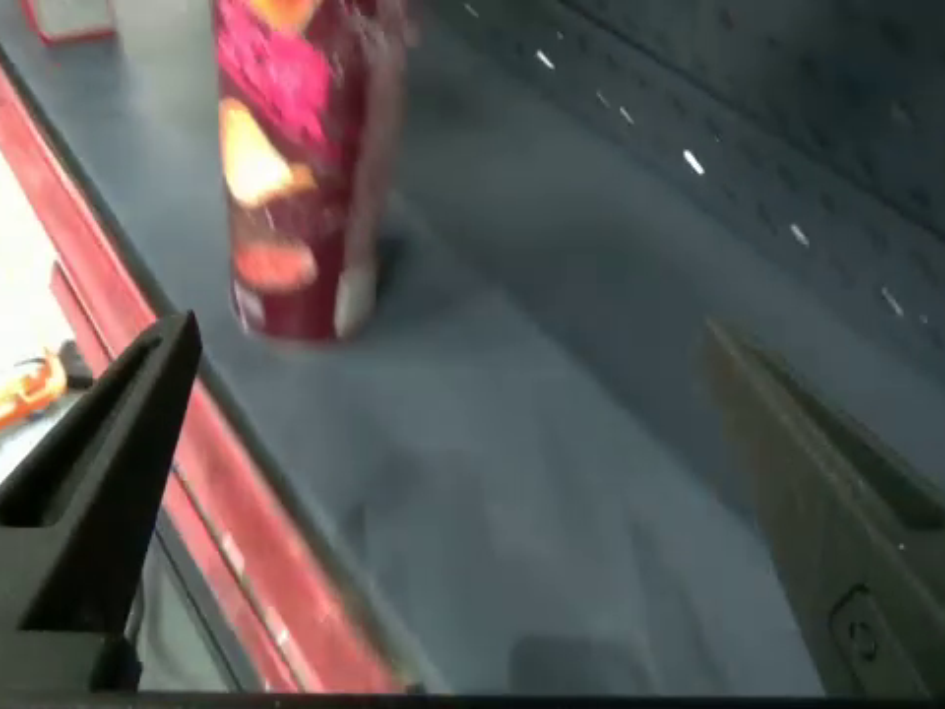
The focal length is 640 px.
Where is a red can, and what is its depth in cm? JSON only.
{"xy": [310, 52], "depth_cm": 21.1}
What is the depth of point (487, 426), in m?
0.285
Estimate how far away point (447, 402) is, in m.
0.290
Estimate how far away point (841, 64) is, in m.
0.305
